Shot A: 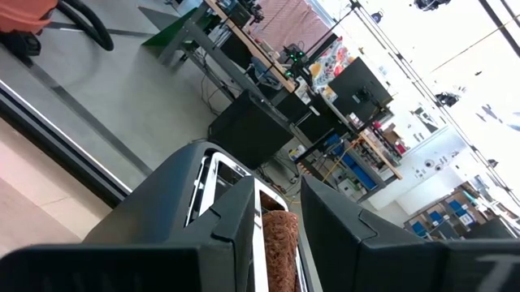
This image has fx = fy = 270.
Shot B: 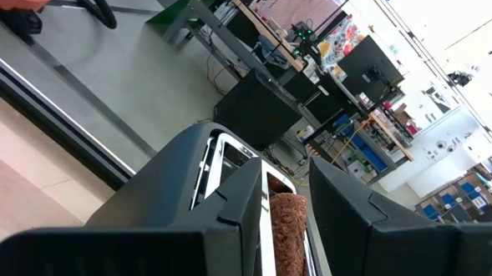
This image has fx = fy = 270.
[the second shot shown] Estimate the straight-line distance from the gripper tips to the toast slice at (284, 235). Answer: around 103 millimeters
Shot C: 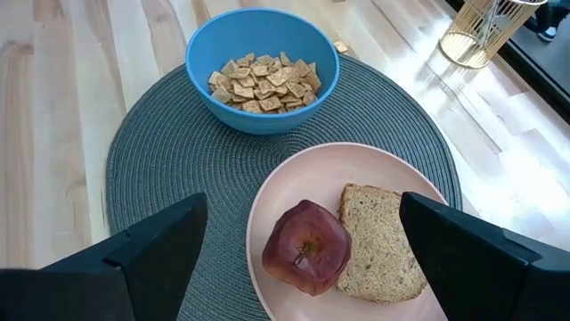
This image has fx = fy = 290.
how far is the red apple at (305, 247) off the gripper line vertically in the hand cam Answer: down by 68 millimeters
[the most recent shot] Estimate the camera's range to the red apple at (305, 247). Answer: around 195 millimeters
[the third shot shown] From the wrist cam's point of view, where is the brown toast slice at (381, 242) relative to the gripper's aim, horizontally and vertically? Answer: right by 75 millimeters / down by 103 millimeters
